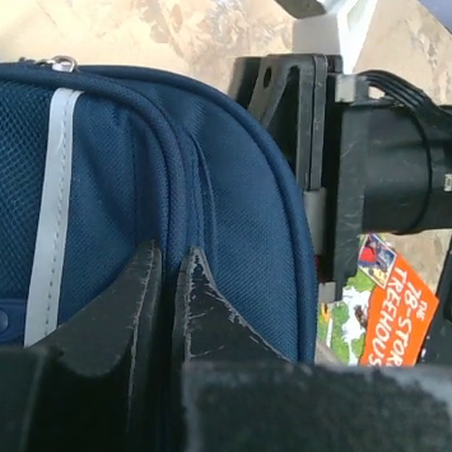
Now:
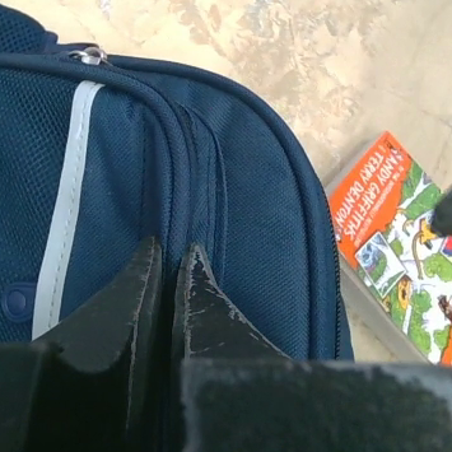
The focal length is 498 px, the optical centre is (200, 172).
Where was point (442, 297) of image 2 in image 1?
[358, 307]
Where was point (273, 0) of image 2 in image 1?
[233, 7]
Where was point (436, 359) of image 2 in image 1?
[350, 360]
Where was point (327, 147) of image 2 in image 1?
hidden
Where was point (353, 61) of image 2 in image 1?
hidden
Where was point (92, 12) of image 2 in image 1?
out of view
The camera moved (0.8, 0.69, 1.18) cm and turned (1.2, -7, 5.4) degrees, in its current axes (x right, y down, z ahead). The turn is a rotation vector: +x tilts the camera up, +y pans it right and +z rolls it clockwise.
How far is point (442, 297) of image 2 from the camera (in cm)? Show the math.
Match in image 1: (358, 307)
Lens distortion: small
Without the rotation = (358, 307) rotated by (-1.2, 7, -5.4) degrees = (443, 306)
Disparity in y = 306 - 297 = 9 px, too small to triangulate
Estimated depth ~ 39.0 cm
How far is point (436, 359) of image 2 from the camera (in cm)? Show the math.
Match in image 1: (350, 360)
Lens distortion: small
Without the rotation = (350, 360) rotated by (-1.2, 7, -5.4) degrees = (440, 363)
Disparity in x = 440 - 436 = 4 px, too small to triangulate
Estimated depth ~ 36.6 cm
